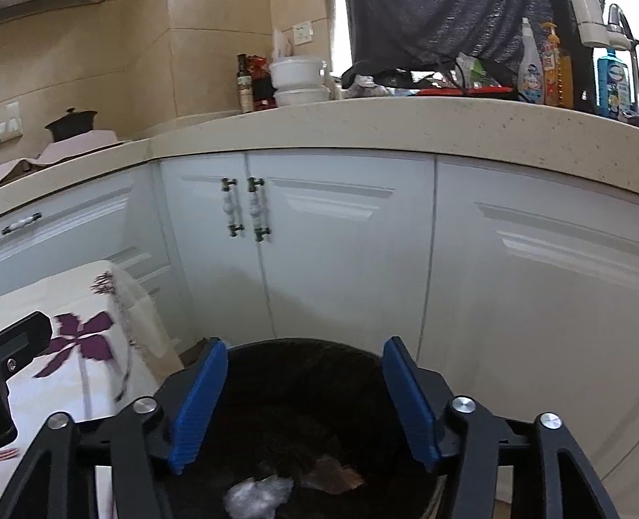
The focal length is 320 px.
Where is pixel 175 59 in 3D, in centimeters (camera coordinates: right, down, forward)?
(-43.7, -62.7, 75.9)

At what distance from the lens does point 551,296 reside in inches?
11.45

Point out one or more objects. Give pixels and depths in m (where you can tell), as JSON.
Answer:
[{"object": "crumpled clear plastic bag", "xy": [258, 497]}, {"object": "black-lined trash bin", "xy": [304, 359], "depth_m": 0.339}, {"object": "beige counter", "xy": [406, 123], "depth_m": 0.311}, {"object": "orange-printed wrapper", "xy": [330, 478], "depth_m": 0.296}]

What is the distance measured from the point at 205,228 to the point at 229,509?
607mm

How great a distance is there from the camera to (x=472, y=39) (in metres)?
0.672

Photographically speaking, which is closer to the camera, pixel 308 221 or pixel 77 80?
pixel 308 221

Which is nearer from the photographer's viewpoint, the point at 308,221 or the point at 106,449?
the point at 106,449

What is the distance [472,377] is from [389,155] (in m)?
0.332

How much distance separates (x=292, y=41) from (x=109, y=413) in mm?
1213

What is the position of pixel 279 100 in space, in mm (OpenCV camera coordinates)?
(-123, -508, 914)

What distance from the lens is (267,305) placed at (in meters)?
0.668

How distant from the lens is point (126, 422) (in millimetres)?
63

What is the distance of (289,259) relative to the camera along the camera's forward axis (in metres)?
0.565

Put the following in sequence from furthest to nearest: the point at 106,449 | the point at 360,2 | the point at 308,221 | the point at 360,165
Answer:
the point at 360,2 > the point at 308,221 > the point at 360,165 > the point at 106,449

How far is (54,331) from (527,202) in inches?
20.66

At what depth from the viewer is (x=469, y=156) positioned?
0.946 ft

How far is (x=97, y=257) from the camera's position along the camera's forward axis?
26.76 inches

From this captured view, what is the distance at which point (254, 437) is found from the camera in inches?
12.62
